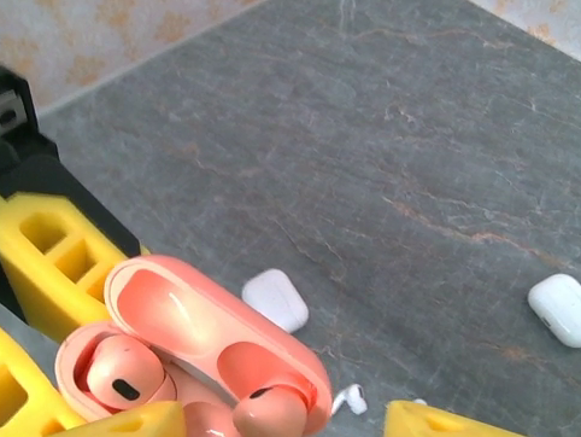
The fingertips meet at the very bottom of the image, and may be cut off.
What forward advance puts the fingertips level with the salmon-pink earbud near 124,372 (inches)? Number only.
0.5
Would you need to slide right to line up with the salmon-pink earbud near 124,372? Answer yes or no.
no
